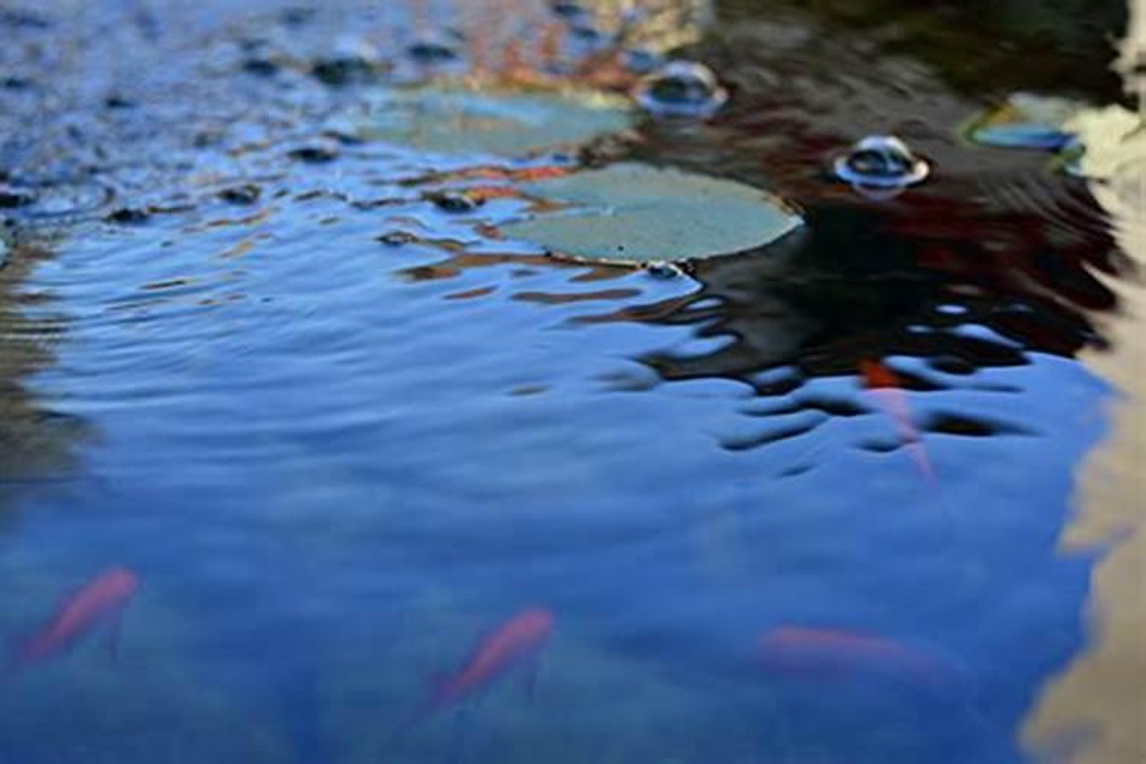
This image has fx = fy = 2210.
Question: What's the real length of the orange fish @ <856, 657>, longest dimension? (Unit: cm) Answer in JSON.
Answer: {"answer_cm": 7.0}

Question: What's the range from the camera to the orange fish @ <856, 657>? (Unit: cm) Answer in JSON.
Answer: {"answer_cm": 74.7}

